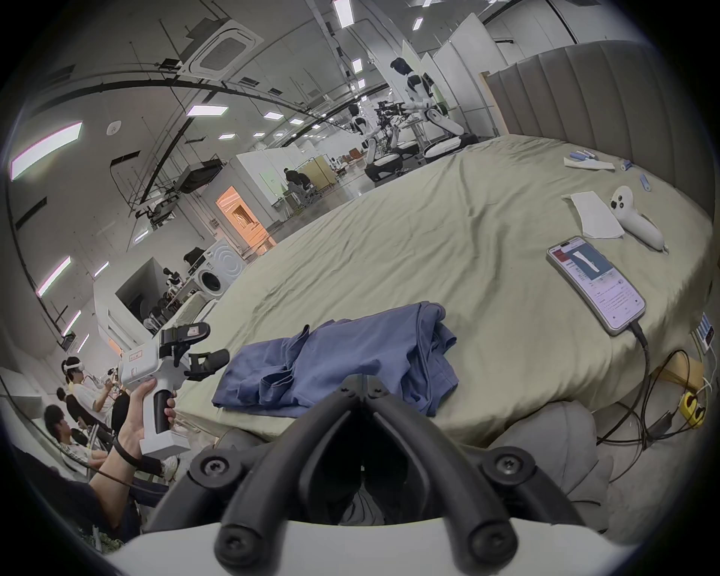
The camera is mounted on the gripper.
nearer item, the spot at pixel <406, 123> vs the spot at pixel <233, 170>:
spot at pixel <406, 123>
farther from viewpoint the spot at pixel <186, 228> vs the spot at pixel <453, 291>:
spot at pixel <186, 228>
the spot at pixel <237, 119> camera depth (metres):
5.49
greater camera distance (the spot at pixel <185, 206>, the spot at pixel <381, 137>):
spot at pixel <185, 206>
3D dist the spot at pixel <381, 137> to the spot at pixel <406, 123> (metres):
0.71
